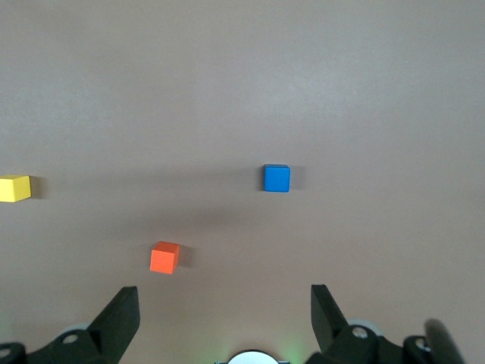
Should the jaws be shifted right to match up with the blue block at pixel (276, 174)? yes
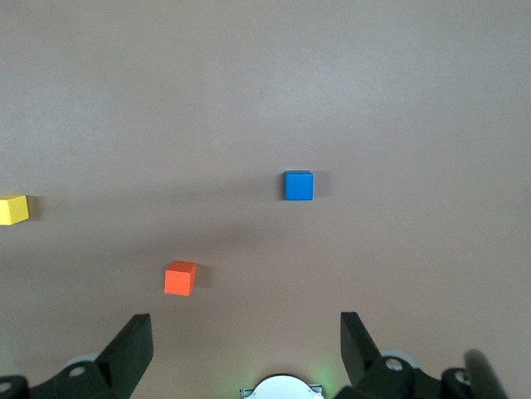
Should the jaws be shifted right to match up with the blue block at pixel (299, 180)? yes
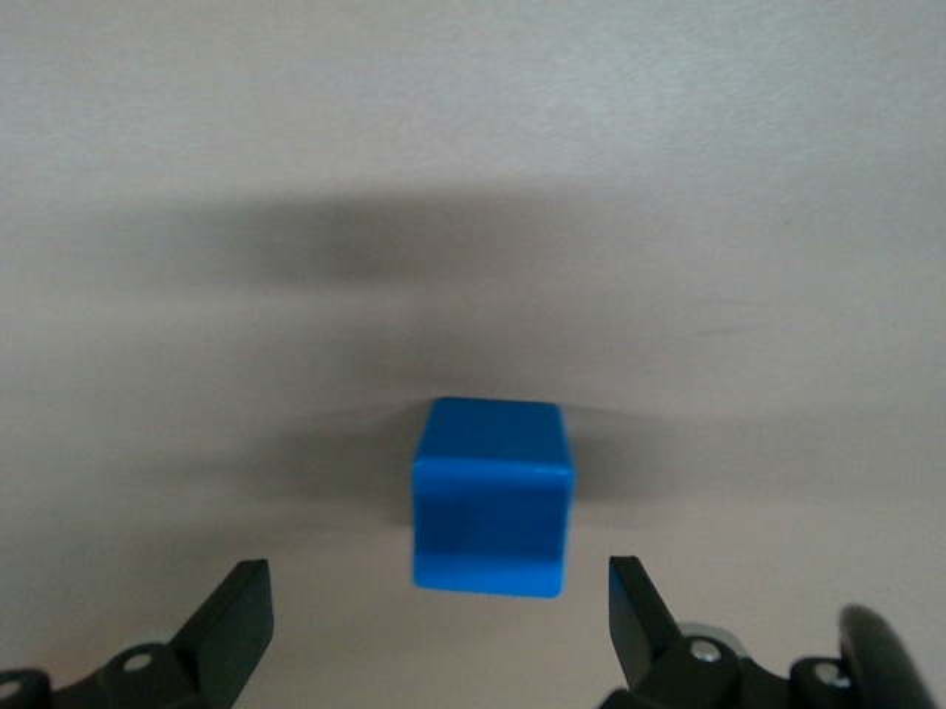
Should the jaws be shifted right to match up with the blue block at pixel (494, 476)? yes
